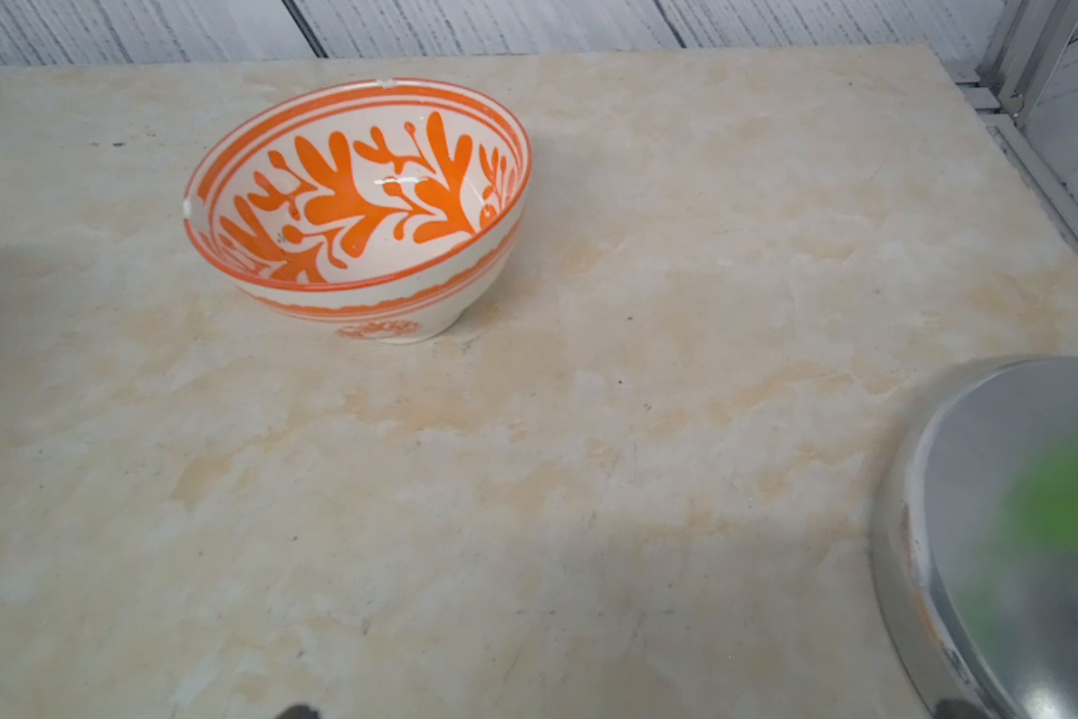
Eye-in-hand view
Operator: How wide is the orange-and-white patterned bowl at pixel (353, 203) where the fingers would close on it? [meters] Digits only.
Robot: 0.113
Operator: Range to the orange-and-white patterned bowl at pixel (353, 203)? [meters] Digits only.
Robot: 0.251
